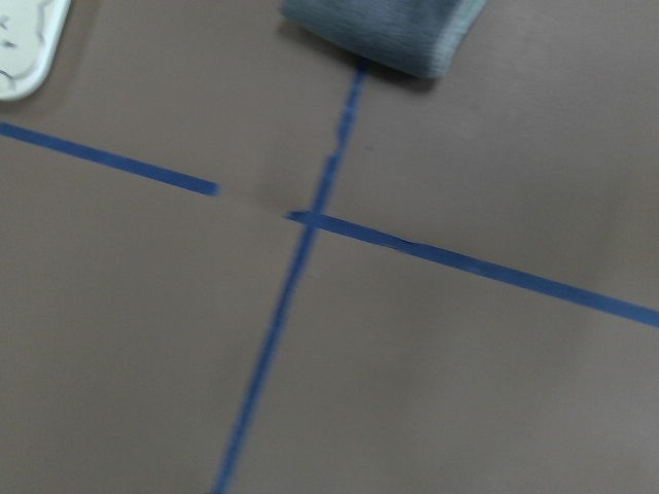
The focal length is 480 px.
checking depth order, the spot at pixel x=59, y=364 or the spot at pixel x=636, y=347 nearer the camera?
spot at pixel x=636, y=347
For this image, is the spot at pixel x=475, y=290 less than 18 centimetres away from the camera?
no
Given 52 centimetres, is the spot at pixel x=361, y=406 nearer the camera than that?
yes
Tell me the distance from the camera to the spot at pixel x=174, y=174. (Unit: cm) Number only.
34.4
